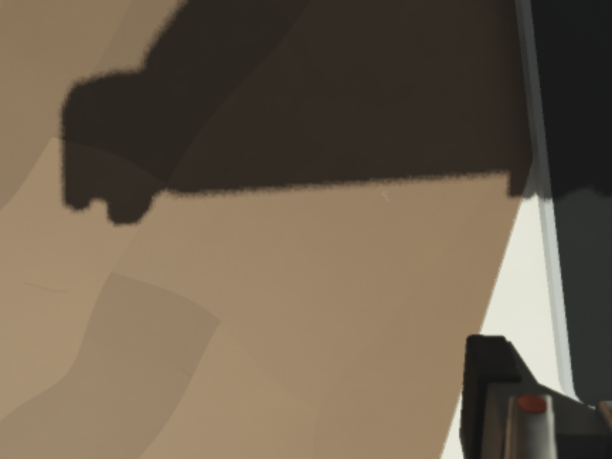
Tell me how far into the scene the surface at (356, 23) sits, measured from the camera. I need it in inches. 8
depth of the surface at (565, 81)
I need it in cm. 19
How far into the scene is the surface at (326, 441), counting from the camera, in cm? 22
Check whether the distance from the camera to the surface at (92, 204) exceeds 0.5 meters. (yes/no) No.
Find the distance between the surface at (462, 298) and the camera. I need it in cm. 21
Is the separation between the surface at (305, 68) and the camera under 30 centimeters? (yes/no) Yes.
